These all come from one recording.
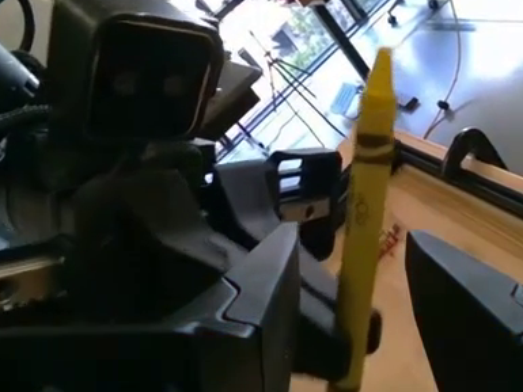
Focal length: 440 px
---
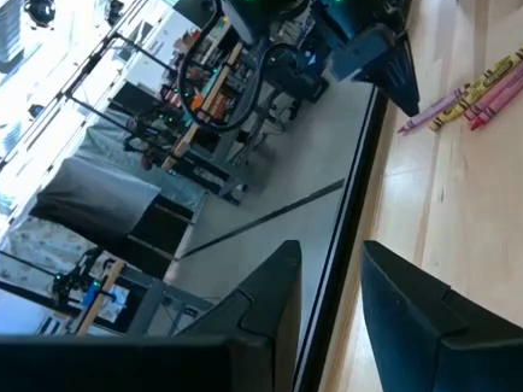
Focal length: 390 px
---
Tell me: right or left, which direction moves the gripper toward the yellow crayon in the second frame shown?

right

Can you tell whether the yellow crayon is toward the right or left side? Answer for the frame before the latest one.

right

